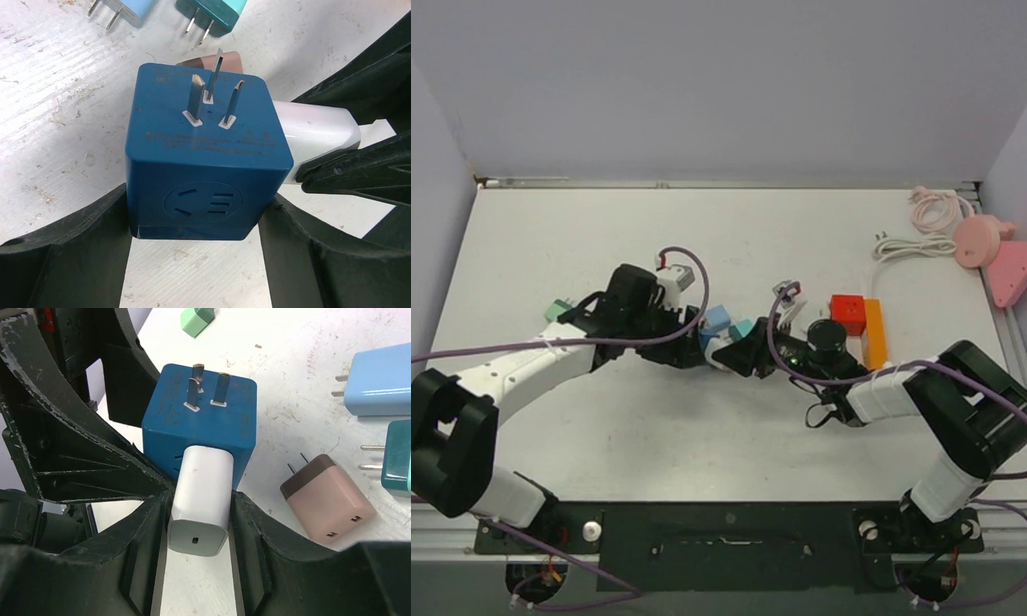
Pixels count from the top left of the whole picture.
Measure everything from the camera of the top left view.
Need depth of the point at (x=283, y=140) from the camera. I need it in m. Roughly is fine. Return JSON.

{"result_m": 0.11}

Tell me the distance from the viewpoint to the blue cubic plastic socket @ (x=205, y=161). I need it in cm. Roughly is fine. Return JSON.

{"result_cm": 9}

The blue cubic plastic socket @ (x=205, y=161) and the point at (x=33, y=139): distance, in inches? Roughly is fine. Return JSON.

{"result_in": 6}

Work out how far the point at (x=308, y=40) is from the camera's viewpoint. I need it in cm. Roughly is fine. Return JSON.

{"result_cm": 25}

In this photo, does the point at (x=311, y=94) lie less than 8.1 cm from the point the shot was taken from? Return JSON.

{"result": false}

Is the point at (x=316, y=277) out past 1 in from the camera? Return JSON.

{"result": true}

